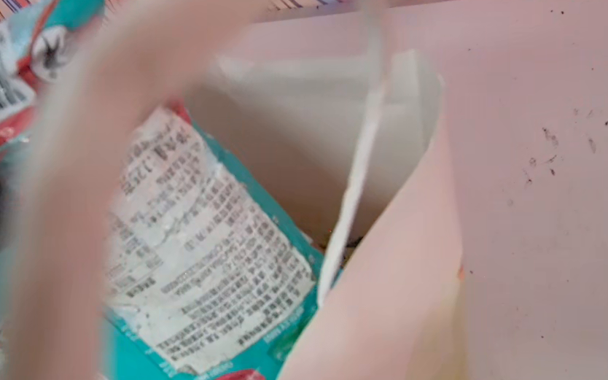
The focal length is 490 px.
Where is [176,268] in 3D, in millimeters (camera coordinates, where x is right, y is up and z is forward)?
(-35, -20, 129)

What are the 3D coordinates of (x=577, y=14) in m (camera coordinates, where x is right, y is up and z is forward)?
(0.233, 0.140, 0.485)

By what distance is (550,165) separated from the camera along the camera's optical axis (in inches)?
16.24

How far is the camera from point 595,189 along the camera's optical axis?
15.55 inches

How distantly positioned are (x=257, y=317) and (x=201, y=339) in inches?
0.70

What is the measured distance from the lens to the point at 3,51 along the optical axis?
9.9 cm

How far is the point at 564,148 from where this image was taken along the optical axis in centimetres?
41.8

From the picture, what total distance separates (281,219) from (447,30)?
1.364ft

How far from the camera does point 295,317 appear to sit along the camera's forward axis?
0.149 meters

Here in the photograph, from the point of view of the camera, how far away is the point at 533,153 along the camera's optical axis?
42.1 cm

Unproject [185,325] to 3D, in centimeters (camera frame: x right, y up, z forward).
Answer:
(-3.5, -3.7, 13.8)

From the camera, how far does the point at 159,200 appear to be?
0.404 feet

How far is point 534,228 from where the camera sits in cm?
38.8

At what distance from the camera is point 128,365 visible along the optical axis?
14.2cm
